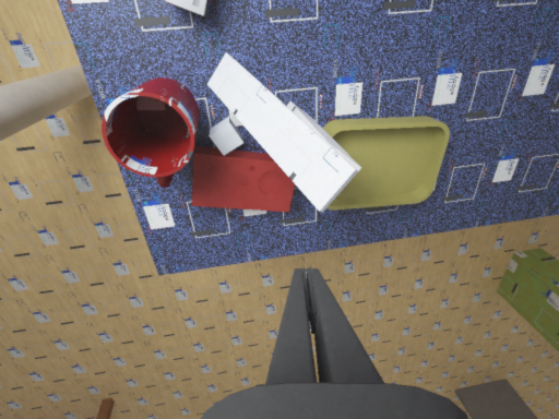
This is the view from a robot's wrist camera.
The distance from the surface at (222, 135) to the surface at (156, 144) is 8.3 cm.
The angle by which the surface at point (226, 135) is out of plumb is 90°.
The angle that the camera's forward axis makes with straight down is 32°.
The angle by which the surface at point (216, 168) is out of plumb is 90°.
